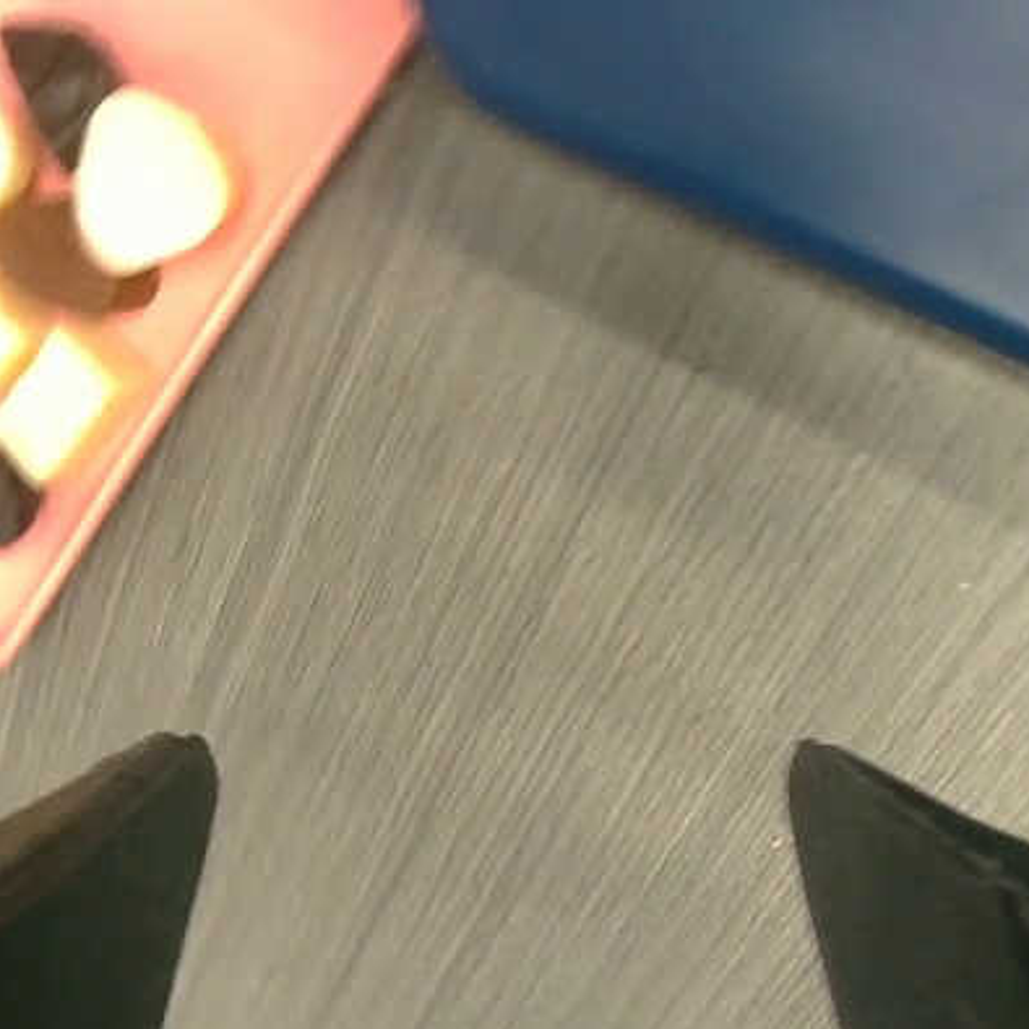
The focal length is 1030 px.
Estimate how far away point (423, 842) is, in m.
0.269
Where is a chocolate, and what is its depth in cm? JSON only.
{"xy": [63, 71], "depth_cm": 20.0}
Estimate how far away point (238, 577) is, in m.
0.253
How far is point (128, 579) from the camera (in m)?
0.259
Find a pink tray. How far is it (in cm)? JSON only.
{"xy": [285, 76], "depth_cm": 20.8}
